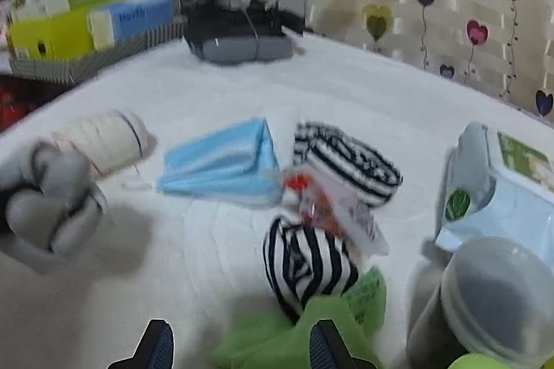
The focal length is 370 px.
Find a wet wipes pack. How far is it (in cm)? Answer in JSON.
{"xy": [512, 196], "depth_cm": 15.9}
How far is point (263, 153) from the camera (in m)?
0.217
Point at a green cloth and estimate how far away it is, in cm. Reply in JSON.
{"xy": [270, 367], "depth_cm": 14.6}
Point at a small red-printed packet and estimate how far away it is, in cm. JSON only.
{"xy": [323, 202], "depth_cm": 17.7}
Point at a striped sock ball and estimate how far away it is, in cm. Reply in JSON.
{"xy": [309, 268], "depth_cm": 17.6}
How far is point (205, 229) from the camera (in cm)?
23.4
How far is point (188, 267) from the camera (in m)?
0.212
